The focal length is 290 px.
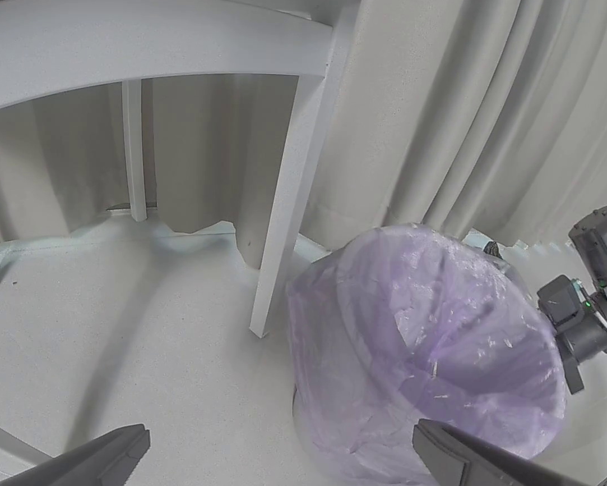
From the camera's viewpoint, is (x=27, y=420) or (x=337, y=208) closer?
(x=27, y=420)

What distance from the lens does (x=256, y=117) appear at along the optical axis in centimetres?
40.5

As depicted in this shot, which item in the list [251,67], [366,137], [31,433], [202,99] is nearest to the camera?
[251,67]

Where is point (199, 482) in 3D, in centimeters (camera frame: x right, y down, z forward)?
(-11.3, 26.7, 24.2)

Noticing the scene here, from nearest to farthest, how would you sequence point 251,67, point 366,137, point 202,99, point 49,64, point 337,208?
point 49,64 < point 251,67 < point 202,99 < point 366,137 < point 337,208

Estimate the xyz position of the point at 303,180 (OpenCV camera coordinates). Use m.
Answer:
(0.000, -0.060, 0.281)

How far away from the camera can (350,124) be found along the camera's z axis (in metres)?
0.481

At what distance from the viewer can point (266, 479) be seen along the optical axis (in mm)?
265

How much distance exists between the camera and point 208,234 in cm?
57.8

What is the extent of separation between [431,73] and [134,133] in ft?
1.628

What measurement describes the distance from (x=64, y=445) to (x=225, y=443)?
20.3cm

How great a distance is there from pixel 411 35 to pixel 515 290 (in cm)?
37.8

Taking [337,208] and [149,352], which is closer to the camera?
[149,352]

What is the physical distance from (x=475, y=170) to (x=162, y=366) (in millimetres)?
663

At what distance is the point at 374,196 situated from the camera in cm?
53.6

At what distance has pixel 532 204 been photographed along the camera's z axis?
776 millimetres

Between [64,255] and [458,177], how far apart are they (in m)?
0.771

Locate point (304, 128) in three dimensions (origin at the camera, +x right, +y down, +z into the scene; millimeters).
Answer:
(2, -99, 246)

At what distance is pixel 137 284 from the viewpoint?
433mm

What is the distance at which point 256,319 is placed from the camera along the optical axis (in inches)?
16.11

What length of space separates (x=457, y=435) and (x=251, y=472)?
30.6cm

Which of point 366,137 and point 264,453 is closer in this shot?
point 264,453

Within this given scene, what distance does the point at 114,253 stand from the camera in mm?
473
